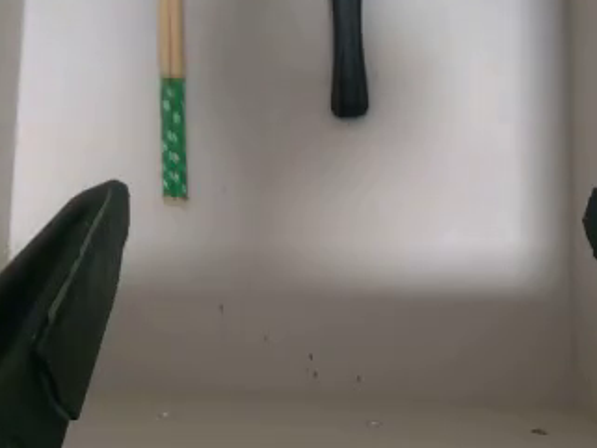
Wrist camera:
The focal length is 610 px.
(1) Could you estimate how far point <478, 173> is from the camera? Round it. Tell me briefly.
Solution: It's 0.35m away.
(2) So how far away from us is point <26, 95> in this picture? Round it. Tell me briefly.
Solution: The depth is 0.37m.
(3) what is distance of point <551, 391> to the camera
Round it. Tell me briefly.
Solution: The depth is 0.34m.
(4) How much distance separates the camera from point <501, 82>? Round it. Tell me briefly.
Solution: It's 0.34m away.
(5) Could you estimate how far point <530, 382> is from the camera? Round it. Tell me briefly.
Solution: Depth: 0.34m.
(6) What's the 3D distance point <501, 82> to point <382, 305>? Round it. Tell me briefly.
Solution: Estimated: 0.15m.
(7) distance from point <478, 173> to point <125, 365>? Round it. Tell me briefly.
Solution: It's about 0.23m.
